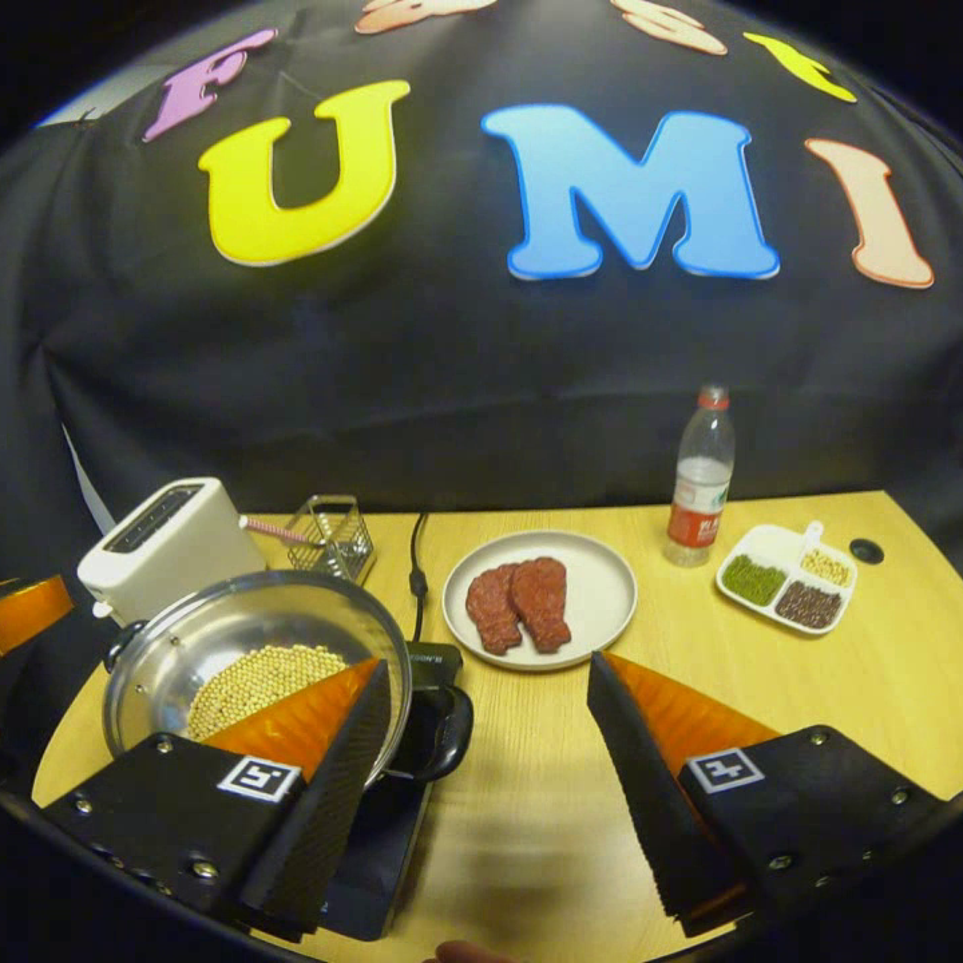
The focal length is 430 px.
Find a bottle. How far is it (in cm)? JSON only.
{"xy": [706, 443], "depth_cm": 39.1}
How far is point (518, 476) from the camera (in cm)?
61.3
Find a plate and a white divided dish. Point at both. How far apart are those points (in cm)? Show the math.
Plate: at (599, 573), depth ≈ 47.6 cm
White divided dish: at (772, 543), depth ≈ 45.5 cm
Gap in the image plane ≈ 23.9 cm
Depth gap = 47.6 − 45.5 = 2.1 cm
Distance = √(gap in the image plane² + depth gap²) = √(23.9² + 2.1²) = 24.0 cm
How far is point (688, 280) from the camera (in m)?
0.409
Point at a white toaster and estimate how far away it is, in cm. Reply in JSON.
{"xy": [177, 546], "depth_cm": 37.2}
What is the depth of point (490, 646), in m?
0.394
